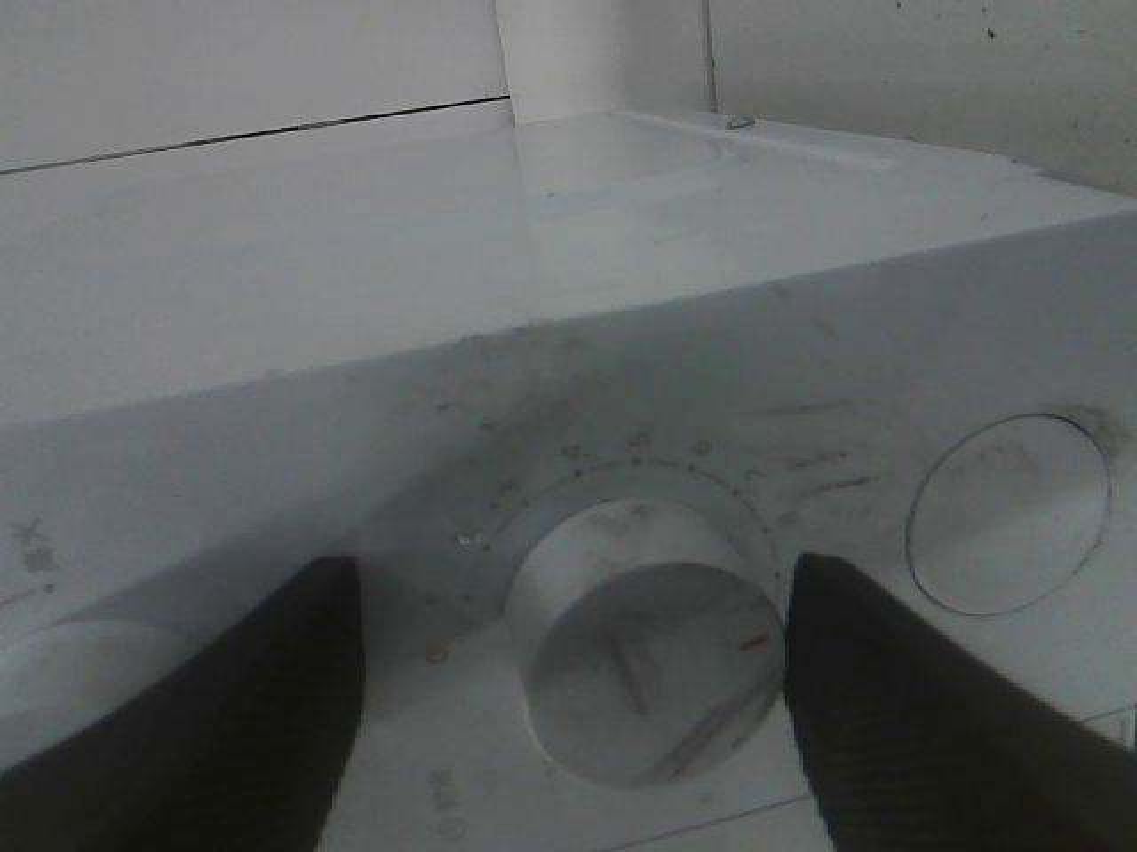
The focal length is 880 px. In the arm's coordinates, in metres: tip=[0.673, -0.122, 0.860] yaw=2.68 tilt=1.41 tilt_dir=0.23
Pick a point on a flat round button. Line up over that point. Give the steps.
Flat round button: at (1004, 517)
Where the gripper would land: (569, 621)
Offset right in the image ≈ -0.005 m (measured parallel to the ground, though from here the point appears right of the landing spot)
Offset up in the image ≈ -0.010 m (measured parallel to the ground, though from here the point appears above the landing spot)
Image right, in the arm's axes = (cos(yaw), sin(yaw)) = (cos(2.68), sin(2.68)) = (-0.895, 0.445)
Image up, in the arm's axes = (-sin(yaw), cos(yaw)) = (-0.445, -0.895)
Move = offset right × image right + offset up × image up = -0.005 × (-0.895, 0.445) + (-0.010) × (-0.445, -0.895) = (0.009, 0.007) m
New position = tip + move = (0.673, -0.122) + (0.009, 0.007) = (0.682, -0.115) m
Distance to move = √(0.009² + 0.007²) = 0.011 m
Lined up to begin with (within 0.02 m)? 0.011 < 0.02, so yes
